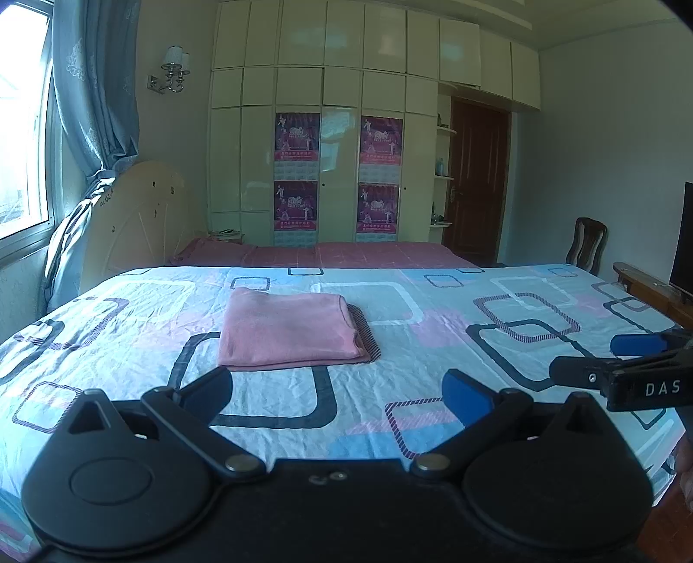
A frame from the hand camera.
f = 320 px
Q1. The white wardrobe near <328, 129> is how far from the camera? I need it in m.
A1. Estimated at 2.54m.

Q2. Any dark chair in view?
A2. yes

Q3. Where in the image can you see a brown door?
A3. <476, 182>

